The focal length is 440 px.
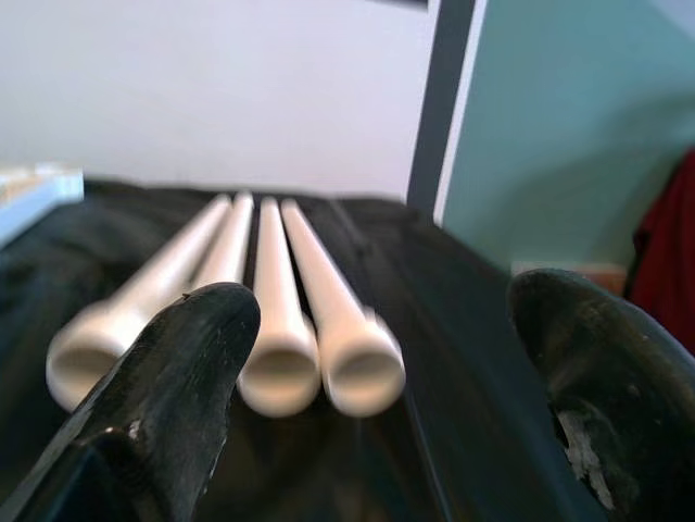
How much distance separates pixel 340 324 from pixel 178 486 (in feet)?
0.616

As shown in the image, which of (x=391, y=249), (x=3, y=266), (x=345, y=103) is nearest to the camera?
(x=3, y=266)

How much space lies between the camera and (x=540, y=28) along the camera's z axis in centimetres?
88.3

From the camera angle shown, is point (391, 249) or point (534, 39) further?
point (534, 39)

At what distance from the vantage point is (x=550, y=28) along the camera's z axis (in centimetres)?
88.6

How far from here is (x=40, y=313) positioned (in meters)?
0.297

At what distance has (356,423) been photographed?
221mm

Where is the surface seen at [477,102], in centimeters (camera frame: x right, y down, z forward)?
(27.3, -31.9, 91.8)

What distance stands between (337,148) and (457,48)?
30.7 cm

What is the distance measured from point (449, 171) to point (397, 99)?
0.190m

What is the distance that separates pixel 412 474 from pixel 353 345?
67 millimetres

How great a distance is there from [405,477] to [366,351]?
6.4cm

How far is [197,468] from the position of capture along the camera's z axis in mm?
69

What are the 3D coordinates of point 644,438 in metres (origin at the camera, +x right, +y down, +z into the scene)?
(0.042, 0.026, 0.061)

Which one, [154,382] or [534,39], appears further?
[534,39]

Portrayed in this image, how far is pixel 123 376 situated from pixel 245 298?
33 millimetres

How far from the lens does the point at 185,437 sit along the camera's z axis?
0.210ft

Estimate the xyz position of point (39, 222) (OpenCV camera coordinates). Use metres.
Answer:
(-0.343, -0.036, 0.487)

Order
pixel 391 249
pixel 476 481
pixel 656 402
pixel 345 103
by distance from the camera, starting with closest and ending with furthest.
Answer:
pixel 656 402
pixel 476 481
pixel 391 249
pixel 345 103

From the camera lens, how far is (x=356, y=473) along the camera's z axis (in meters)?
0.189

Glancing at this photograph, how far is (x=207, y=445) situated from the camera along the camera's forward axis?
0.240ft

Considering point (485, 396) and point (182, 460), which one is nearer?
point (182, 460)

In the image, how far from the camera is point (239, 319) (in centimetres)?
8.7
